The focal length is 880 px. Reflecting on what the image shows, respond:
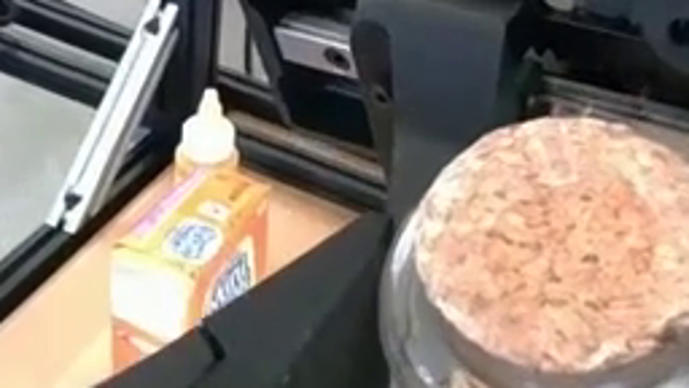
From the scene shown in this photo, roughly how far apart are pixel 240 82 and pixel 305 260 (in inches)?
21.94

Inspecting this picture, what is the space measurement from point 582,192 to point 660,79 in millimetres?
72

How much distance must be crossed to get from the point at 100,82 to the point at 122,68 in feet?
0.304

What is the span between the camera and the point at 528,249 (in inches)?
3.29

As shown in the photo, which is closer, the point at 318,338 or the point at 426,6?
the point at 318,338

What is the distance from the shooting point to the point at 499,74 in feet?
0.453

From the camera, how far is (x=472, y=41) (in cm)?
13.9

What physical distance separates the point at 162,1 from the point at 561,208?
524 mm

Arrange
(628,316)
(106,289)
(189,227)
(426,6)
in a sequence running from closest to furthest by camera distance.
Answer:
(628,316)
(426,6)
(189,227)
(106,289)

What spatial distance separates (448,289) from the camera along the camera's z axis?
8.3cm

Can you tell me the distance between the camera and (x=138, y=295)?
0.406m

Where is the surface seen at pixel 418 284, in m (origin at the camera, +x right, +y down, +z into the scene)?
(0.008, 0.009, 0.088)

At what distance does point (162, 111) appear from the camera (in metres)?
0.608

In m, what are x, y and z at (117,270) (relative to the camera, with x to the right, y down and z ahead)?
(-0.095, 0.032, 0.404)

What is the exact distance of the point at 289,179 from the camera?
0.627 m

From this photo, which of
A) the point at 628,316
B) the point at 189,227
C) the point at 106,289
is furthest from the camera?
the point at 106,289

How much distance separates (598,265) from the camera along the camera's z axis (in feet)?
0.266

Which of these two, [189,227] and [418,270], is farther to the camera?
[189,227]

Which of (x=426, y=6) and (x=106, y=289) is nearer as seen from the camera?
(x=426, y=6)

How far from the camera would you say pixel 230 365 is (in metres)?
0.072

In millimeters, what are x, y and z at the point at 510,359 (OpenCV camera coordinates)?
(15, 15, 78)

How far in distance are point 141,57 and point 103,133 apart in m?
0.052
